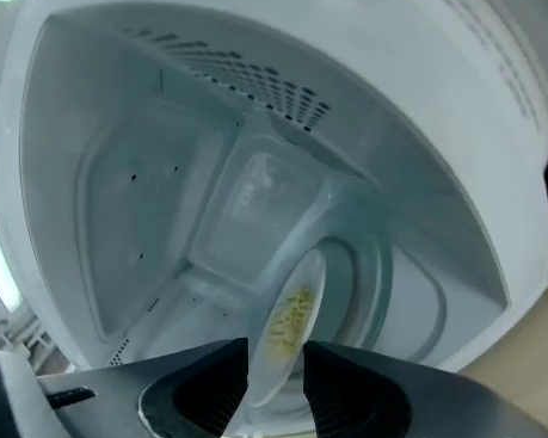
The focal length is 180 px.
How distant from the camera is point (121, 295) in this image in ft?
0.506

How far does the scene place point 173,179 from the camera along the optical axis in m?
0.198

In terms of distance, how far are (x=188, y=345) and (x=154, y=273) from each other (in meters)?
0.117

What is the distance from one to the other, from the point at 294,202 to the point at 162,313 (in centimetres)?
27.2

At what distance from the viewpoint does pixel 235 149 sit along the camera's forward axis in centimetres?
27.1

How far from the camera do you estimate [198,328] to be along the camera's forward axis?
0.792 ft

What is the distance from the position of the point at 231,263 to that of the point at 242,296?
0.237 feet

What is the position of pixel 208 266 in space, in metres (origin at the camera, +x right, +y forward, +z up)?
(-0.131, 0.336, -0.092)

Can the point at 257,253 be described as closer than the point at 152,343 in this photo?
No

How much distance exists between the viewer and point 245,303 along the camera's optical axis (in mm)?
324

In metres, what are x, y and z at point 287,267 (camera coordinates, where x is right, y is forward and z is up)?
(0.023, 0.299, -0.083)

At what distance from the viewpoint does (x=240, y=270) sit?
0.342m

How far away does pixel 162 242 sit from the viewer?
22.4 centimetres

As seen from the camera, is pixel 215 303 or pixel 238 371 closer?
pixel 238 371

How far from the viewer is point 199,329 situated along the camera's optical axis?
0.241 metres

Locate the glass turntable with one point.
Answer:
[414,292]

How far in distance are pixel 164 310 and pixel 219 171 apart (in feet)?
0.767

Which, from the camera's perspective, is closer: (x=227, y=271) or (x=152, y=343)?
(x=152, y=343)
